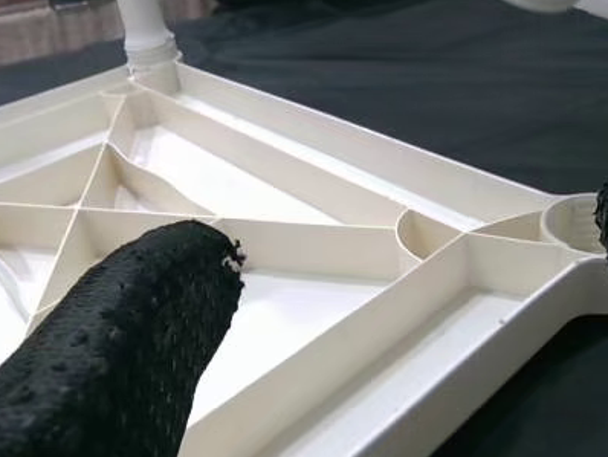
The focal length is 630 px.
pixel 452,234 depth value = 29.8 cm
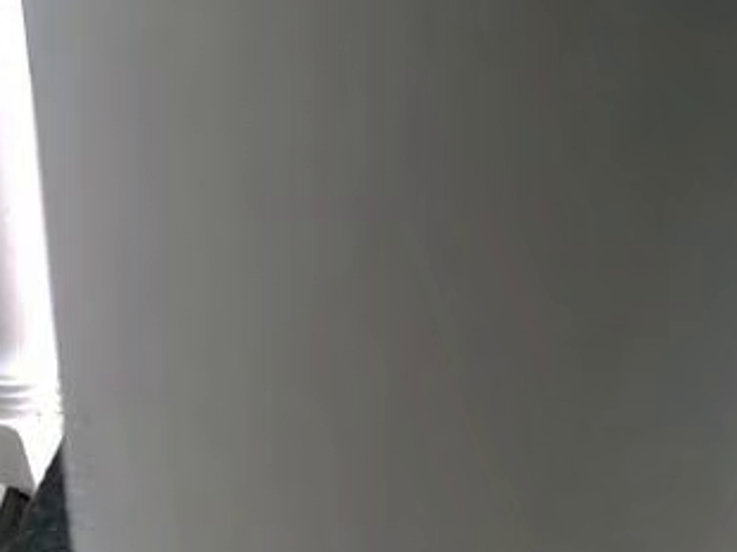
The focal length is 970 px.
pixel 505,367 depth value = 5.3 cm
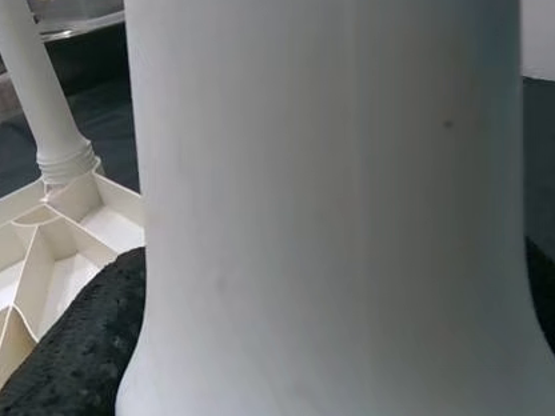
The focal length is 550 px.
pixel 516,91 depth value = 6.4 cm
